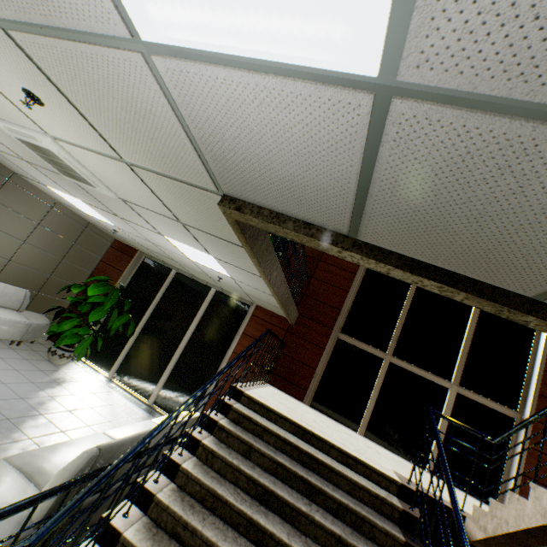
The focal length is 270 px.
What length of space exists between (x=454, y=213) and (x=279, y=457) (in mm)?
3243

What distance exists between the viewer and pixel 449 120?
2.74 ft

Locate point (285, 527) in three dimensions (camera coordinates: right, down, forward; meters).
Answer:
(0.11, 2.41, 2.59)

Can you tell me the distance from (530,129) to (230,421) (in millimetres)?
3880

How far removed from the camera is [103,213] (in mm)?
5160

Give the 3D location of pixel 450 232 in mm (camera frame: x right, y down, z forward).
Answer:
(826, -193, 1274)

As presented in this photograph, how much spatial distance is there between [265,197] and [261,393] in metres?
3.70

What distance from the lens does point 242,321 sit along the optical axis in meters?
7.05

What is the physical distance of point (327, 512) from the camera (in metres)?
2.89

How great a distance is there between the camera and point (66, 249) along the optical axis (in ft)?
23.6

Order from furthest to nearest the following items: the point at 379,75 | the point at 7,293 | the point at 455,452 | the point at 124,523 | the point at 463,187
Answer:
the point at 7,293, the point at 455,452, the point at 124,523, the point at 463,187, the point at 379,75

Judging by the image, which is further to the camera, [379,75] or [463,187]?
[463,187]

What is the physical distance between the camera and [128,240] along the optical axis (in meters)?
7.21

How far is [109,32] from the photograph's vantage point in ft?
3.71

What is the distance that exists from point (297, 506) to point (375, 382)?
3904 mm

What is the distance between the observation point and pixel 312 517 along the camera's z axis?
8.73 ft

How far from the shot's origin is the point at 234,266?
4.10 m

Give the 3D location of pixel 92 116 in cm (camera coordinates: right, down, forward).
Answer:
(-124, -107, 187)

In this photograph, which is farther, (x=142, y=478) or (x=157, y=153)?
(x=142, y=478)

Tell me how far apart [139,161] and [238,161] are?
44.2 inches

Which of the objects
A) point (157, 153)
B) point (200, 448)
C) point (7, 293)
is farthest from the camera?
point (7, 293)

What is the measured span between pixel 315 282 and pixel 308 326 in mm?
1112

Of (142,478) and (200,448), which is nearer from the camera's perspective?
(142,478)
